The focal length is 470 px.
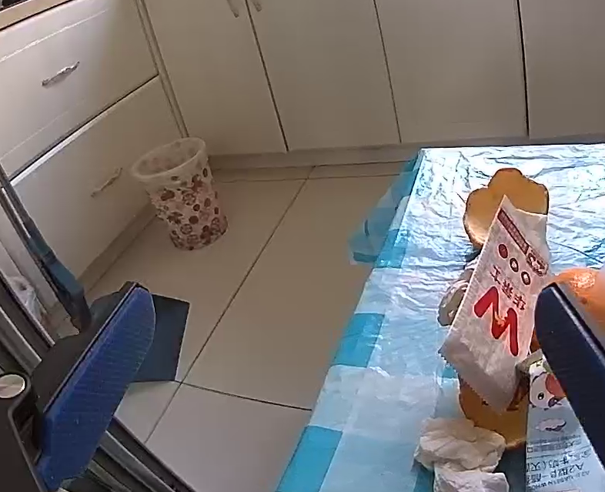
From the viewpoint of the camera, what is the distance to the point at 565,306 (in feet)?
0.31

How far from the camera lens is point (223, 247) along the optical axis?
1.30 metres

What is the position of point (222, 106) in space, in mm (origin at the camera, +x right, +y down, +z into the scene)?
(-260, -437, 1454)

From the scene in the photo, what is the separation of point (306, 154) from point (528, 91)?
70.5 centimetres

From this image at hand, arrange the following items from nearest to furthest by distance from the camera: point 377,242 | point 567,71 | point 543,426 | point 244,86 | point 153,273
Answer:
1. point 543,426
2. point 377,242
3. point 567,71
4. point 153,273
5. point 244,86

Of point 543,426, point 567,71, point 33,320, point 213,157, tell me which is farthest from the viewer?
point 213,157

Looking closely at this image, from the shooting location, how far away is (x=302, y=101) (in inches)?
53.25

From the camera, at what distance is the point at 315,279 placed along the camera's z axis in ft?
3.62

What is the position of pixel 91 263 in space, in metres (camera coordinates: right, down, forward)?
(-0.589, 0.070, 1.243)

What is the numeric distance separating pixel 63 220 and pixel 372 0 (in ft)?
3.25

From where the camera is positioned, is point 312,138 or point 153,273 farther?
point 312,138

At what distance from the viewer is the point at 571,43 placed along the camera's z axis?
3.125 feet

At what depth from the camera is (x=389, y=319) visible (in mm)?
378

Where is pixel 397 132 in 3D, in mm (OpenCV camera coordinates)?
(272, -323, 1310)

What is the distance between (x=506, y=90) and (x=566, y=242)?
0.87 m

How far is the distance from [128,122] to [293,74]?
517 mm

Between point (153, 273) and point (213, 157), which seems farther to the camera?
point (213, 157)

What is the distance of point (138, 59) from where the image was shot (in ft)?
4.41

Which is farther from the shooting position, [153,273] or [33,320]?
[153,273]

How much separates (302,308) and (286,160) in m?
0.64

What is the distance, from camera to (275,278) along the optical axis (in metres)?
1.14

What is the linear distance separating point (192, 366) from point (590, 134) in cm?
114.7

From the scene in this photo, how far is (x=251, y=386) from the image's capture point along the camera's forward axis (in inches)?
35.54
